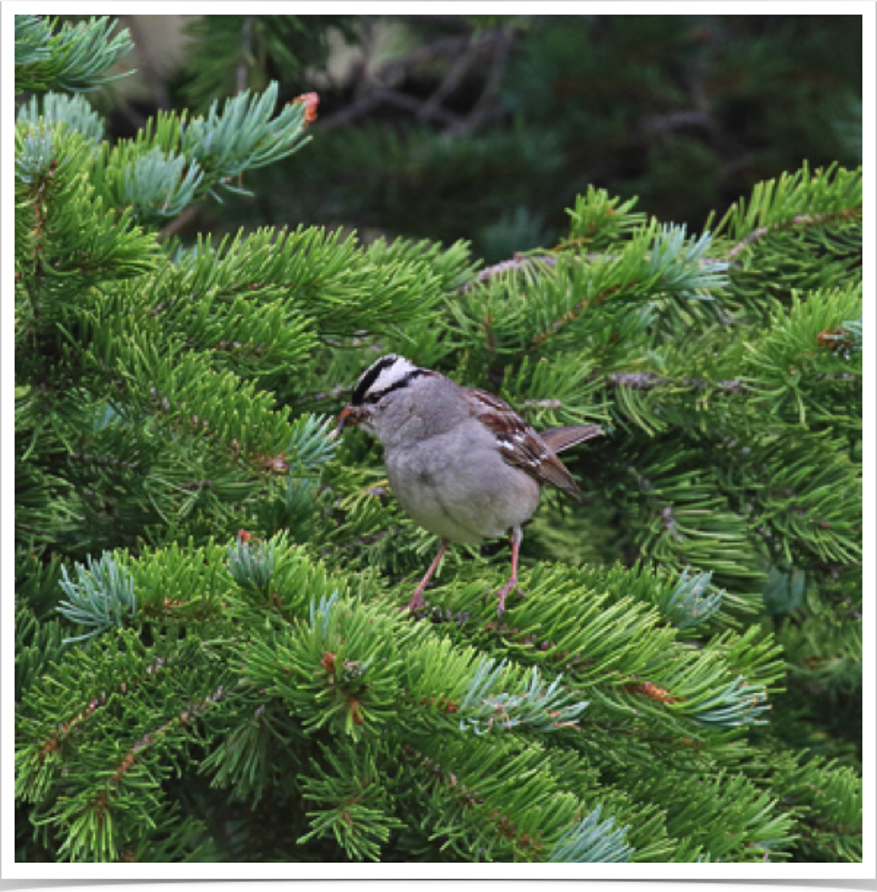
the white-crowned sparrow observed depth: 23.0 in
